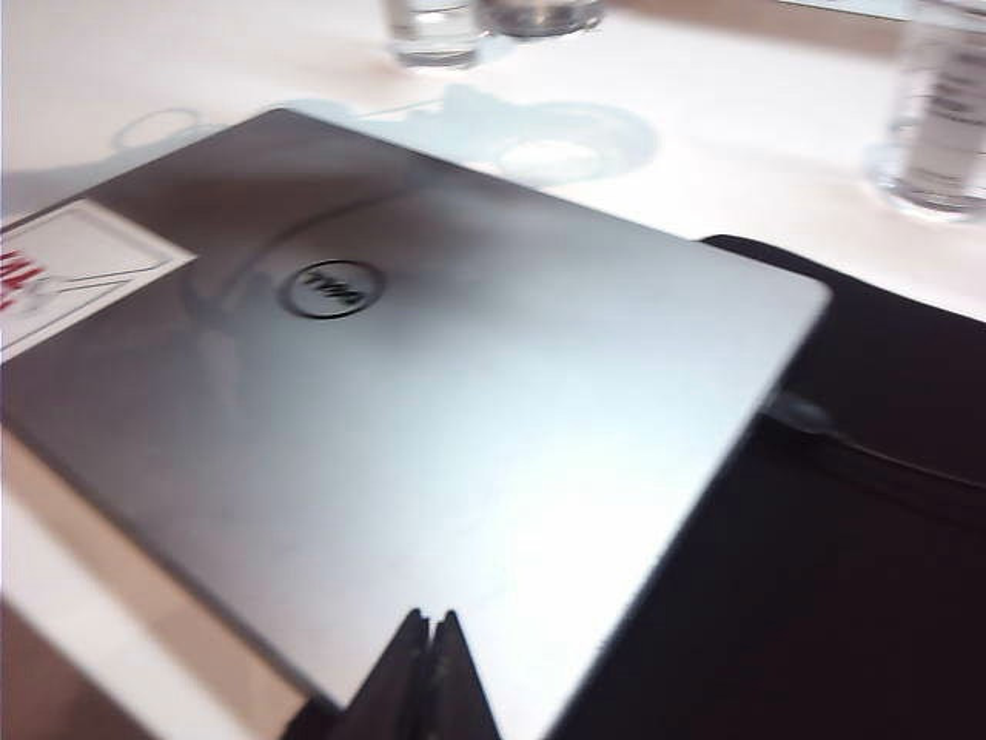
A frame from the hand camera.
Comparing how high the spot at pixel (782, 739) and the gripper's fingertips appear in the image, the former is lower.
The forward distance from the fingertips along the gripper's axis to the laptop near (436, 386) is 13.6 cm.
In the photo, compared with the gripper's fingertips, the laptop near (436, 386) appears higher.
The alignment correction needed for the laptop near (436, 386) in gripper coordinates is 1.6 cm to the left and 4.7 cm down.
